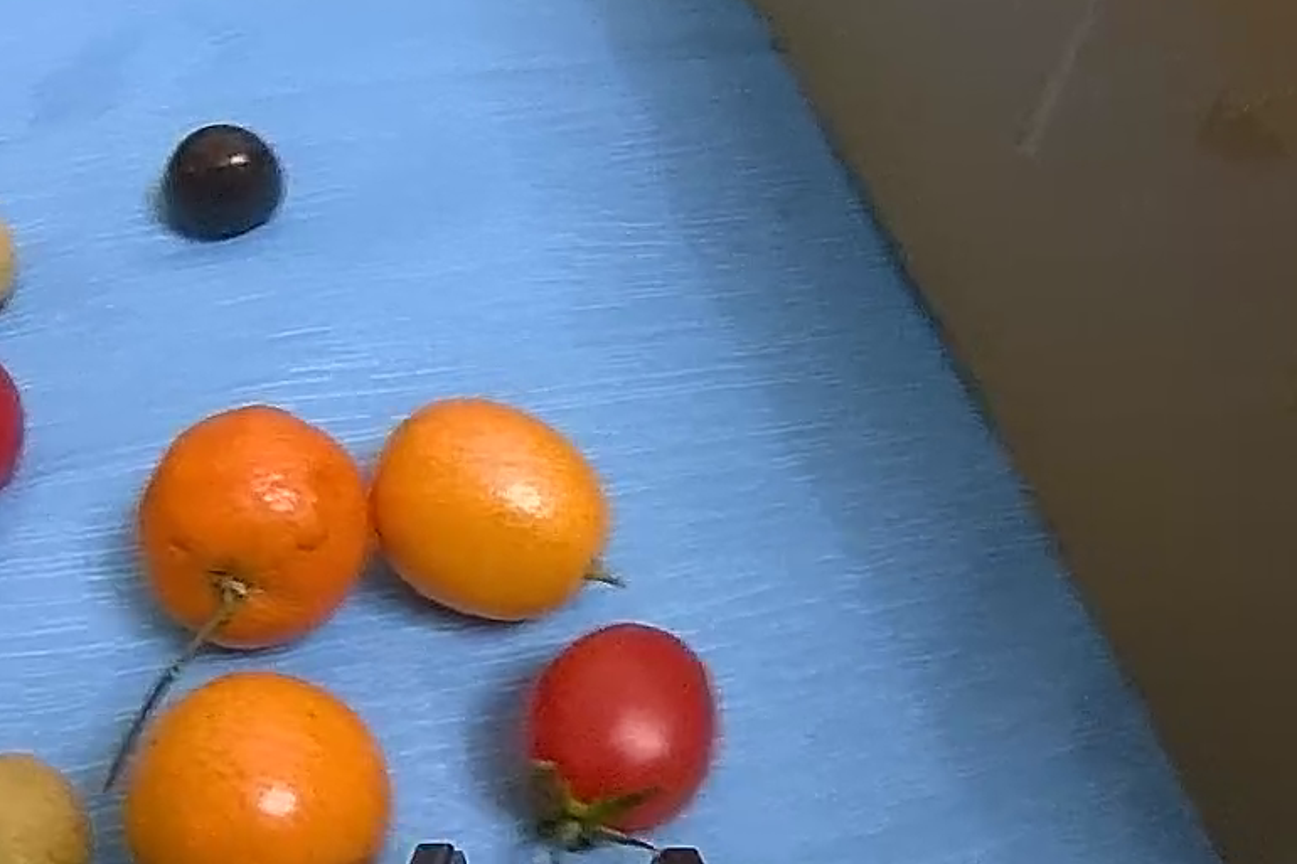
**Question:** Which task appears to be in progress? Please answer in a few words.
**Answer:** Picking up small fruits

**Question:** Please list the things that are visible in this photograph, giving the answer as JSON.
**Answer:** ["dark round fruit", "orange fruits with stems", "orange round fruit", "red tomato-like fruit with a green stem", "partly visible red object", "partly visible beige round objects", "blue surface", "brown surface", "gripper tips"]

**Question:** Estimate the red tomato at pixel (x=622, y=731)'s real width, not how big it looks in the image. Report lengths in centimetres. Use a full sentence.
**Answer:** The breadth of the red tomato at pixel (x=622, y=731) is about 3.0 cm.

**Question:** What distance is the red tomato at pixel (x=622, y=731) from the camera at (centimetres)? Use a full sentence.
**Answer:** From where the picture was taken, the red tomato at pixel (x=622, y=731) is about 18.5 cm away.

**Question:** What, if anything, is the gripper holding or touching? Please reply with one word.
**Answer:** Nothing

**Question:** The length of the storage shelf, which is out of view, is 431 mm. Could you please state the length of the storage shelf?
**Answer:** The storage shelf is 431 mm long.

